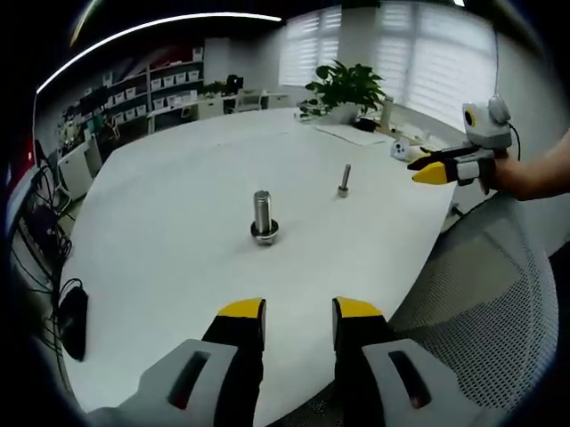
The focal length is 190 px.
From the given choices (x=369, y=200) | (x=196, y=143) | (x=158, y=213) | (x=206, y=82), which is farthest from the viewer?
(x=206, y=82)

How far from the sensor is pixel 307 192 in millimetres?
345

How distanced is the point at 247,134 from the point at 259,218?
515 millimetres

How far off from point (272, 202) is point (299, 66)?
385.5 centimetres

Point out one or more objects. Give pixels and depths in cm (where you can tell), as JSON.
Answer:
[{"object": "mesh office chair", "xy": [481, 285]}, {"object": "wider metal ring", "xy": [264, 235]}, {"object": "thinner stud", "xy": [344, 180], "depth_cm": 32.1}, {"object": "white table", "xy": [178, 267], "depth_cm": 20.1}, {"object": "thick threaded stud", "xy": [262, 213], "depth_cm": 21.7}]

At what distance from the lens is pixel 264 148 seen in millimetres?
512

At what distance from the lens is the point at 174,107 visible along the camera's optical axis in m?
2.088

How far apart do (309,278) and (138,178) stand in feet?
1.619

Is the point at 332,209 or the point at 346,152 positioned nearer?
the point at 332,209

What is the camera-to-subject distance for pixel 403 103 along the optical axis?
5.865 ft

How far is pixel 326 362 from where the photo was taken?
0.446ft

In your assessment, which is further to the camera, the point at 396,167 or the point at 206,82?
the point at 206,82

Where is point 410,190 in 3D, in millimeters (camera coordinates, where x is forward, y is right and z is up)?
(394, 277, 63)

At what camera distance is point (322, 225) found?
0.280 m

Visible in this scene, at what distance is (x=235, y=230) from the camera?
258mm

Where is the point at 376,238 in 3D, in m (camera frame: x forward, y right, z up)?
(0.264, 0.121, -0.033)

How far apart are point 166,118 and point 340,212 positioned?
481.0cm

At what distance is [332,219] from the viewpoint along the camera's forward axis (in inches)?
11.45
